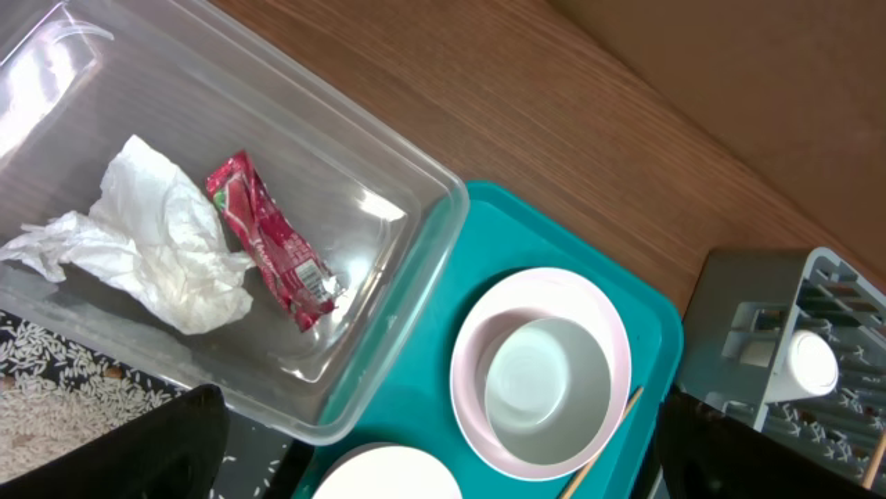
- How far must the arm move sideways so the gripper is aligned with the white napkin at (146, 243)? I need it in centimetres.
- Left: 19.0 centimeters.
- Going 50 centimeters along the direction the fingers point: short of the pink bowl at (543, 293) still? (yes/no)
- No.
- Is the gripper going to be short of the white napkin at (146, 243) even after moving 40 centimeters in the direction it points? (yes/no)
- No.
- What lateral offset do the fingertips have to make up to be aligned with the red wrapper at (299, 279)? I need it in centimetres.
- Left: 10.9 centimeters.
- Does the pink bowl at (543, 293) lie on the left-hand or right-hand side of the gripper?
- Right.
